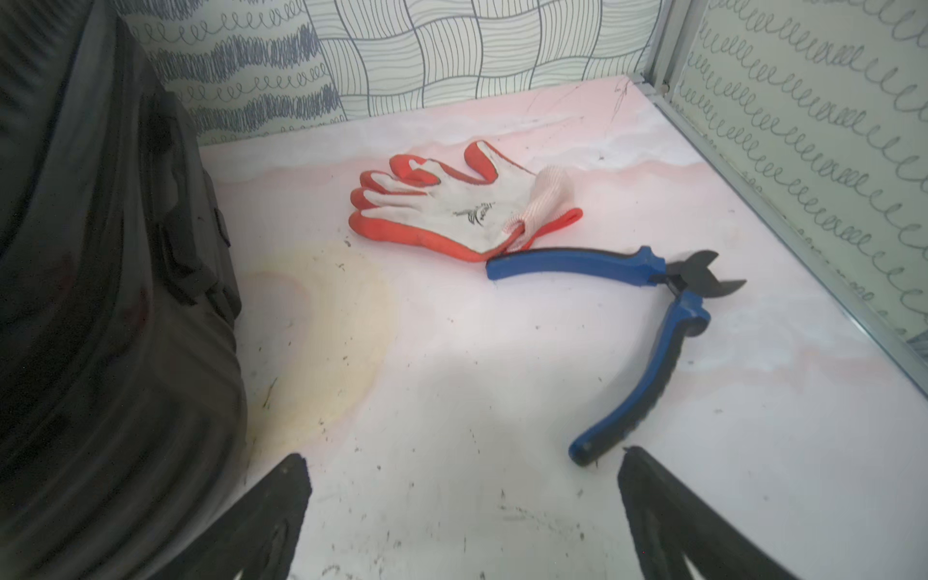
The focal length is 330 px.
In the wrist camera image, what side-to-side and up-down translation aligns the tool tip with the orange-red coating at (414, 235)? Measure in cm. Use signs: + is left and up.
3.6, 1.0

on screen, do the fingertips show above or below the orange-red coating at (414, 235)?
below

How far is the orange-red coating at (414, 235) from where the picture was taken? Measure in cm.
24.3

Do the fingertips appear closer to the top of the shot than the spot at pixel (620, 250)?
no

